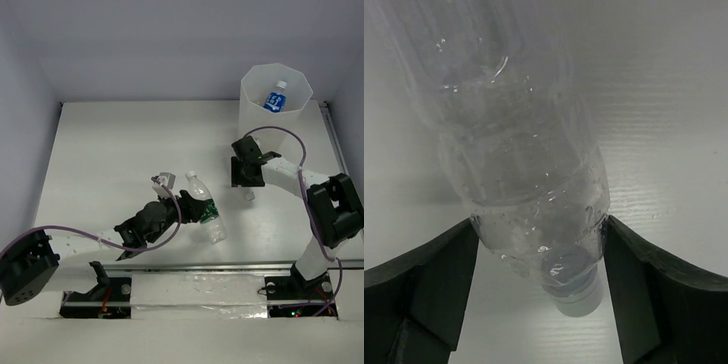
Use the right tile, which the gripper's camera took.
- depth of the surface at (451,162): 161 millimeters
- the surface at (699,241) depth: 188 millimeters
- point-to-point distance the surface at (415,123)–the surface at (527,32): 73 millimeters
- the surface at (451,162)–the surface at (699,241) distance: 158 millimeters
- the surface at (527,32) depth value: 138 millimeters
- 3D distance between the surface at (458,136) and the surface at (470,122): 10 millimeters
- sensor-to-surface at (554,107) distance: 148 millimeters
